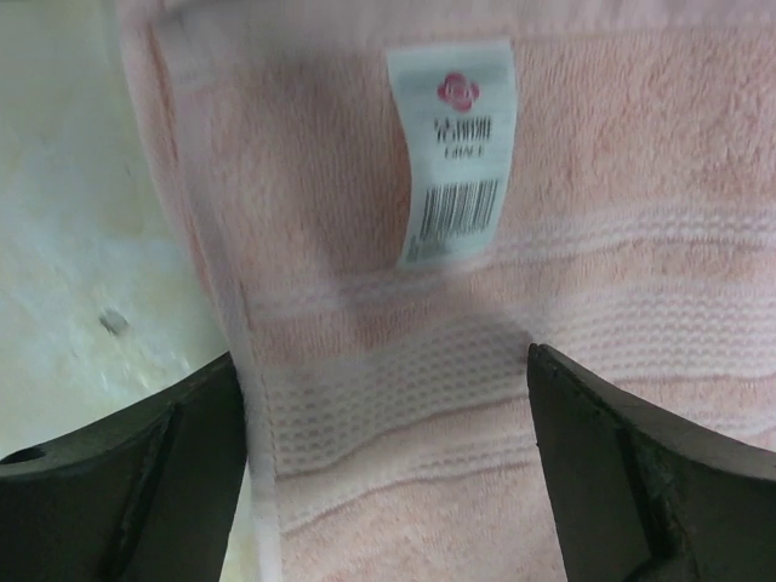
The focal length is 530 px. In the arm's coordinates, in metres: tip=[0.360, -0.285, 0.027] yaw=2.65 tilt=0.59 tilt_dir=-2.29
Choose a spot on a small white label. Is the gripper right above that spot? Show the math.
Small white label: pixel (454, 79)
Where the gripper would land: (393, 358)
Gap right in the picture: about 0.013 m
Gap up in the picture: about 0.074 m
Picture right, in the arm's axes = (cos(yaw), sin(yaw)) = (cos(2.65), sin(2.65)) = (-0.882, 0.472)
Picture up, in the arm's axes = (-sin(yaw), cos(yaw)) = (-0.472, -0.882)
Move = gap right * picture right + gap up * picture up = 0.013 * (-0.882, 0.472) + 0.074 * (-0.472, -0.882) = (-0.046, -0.059) m
Goal = tip + move = (0.360, -0.285) + (-0.046, -0.059) = (0.314, -0.344) m
Distance to move = sqrt((-0.046)^2 + (-0.059)^2) = 0.075 m
Lined up (within 0.02 m)? 0.075 >= 0.02, so no
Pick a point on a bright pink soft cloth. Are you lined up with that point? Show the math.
Bright pink soft cloth: pixel (700, 102)
Where the gripper would land: (393, 358)
Gap right in the picture: about 0.080 m
Gap up in the picture: about 0.070 m
Picture right, in the arm's axes = (cos(yaw), sin(yaw)) = (cos(2.65), sin(2.65)) = (-0.882, 0.472)
Picture up, in the arm's axes = (-sin(yaw), cos(yaw)) = (-0.472, -0.882)
Move = gap right * picture right + gap up * picture up = 0.080 * (-0.882, 0.472) + 0.070 * (-0.472, -0.882) = (-0.104, -0.024) m
Goal = tip + move = (0.360, -0.285) + (-0.104, -0.024) = (0.256, -0.309) m
Distance to move = sqrt((-0.104)^2 + (-0.024)^2) = 0.107 m
Lined up (within 0.02 m)? 0.107 >= 0.02, so no
